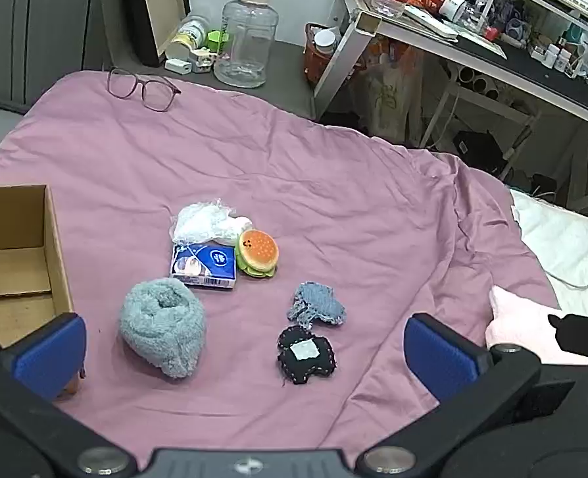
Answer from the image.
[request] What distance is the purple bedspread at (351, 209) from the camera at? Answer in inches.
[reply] 29.2 inches.
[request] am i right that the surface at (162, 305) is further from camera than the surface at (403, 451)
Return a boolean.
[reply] True
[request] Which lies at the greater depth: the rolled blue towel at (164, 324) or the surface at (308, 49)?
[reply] The surface at (308, 49).
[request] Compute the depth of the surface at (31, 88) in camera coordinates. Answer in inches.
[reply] 55.5 inches.
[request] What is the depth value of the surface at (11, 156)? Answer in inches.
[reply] 23.9 inches.
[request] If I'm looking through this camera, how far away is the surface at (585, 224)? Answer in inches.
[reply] 38.8 inches.
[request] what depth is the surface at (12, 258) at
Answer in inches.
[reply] 19.1 inches.
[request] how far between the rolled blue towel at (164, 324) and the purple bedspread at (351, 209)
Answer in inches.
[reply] 15.3 inches.
